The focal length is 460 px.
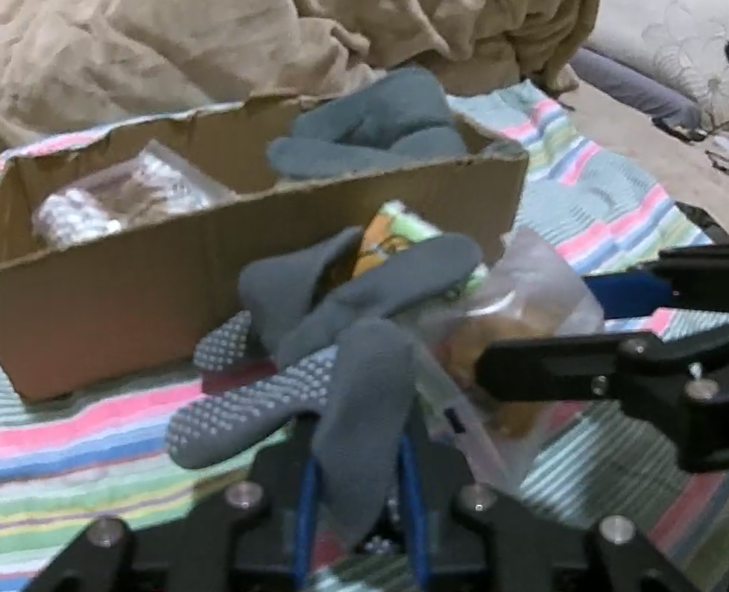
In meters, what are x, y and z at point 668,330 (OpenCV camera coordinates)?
(0.204, 0.023, 0.257)

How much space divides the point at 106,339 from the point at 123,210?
0.062 m

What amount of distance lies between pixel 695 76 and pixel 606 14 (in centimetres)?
36.1

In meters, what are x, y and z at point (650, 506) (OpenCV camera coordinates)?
(0.131, 0.096, 0.163)

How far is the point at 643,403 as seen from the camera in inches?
3.57

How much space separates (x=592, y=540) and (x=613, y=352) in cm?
5.4

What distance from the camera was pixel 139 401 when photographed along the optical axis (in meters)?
0.163

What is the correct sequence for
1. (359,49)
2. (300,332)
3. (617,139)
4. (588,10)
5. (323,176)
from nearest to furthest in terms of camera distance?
(300,332), (323,176), (359,49), (588,10), (617,139)

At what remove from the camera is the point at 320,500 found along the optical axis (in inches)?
3.66

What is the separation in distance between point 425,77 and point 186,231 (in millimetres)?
186

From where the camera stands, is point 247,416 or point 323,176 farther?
point 323,176

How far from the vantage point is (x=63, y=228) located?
159mm

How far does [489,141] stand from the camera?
9.29 inches

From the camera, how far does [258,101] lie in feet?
0.810

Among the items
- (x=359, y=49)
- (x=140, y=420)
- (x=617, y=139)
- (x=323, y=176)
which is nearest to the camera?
(x=140, y=420)

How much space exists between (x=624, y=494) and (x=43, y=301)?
0.795ft

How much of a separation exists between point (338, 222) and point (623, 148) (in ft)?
2.280

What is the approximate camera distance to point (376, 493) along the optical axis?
0.095 metres

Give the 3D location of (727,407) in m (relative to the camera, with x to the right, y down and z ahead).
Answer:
(0.070, 0.021, 0.066)

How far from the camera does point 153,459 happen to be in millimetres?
147

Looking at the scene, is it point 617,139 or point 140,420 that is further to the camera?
point 617,139

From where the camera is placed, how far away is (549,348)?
11.7 centimetres
